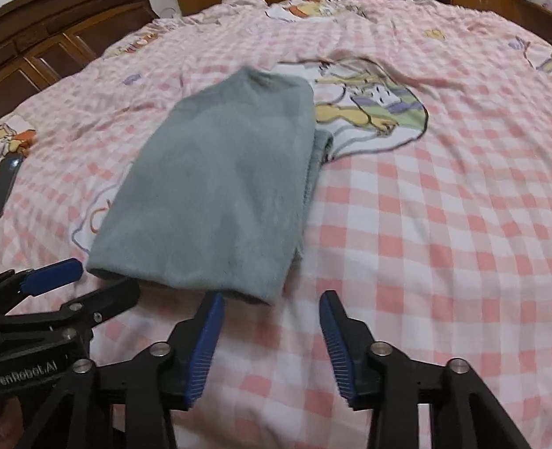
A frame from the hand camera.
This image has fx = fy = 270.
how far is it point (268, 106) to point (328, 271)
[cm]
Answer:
14.5 centimetres.
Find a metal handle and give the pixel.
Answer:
I can't find the metal handle in this picture.
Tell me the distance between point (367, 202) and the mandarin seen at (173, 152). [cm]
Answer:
I can't tell, because I don't see any mandarin.
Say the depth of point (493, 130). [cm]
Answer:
22.4 centimetres.
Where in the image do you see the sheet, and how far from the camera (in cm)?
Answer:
(449, 218), 16.9 centimetres
